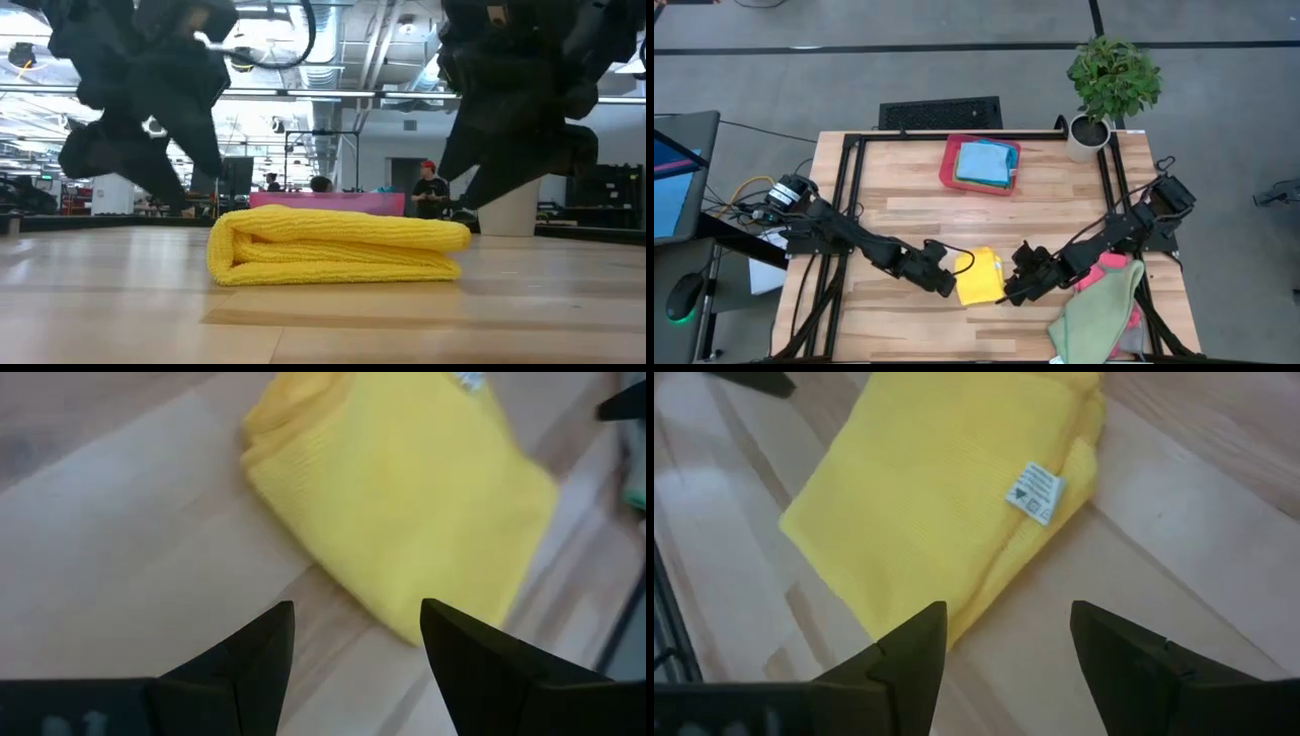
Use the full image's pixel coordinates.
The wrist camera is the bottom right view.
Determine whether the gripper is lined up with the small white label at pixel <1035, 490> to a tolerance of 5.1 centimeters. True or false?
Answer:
true
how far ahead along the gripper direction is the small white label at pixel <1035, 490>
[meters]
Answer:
0.049 meters
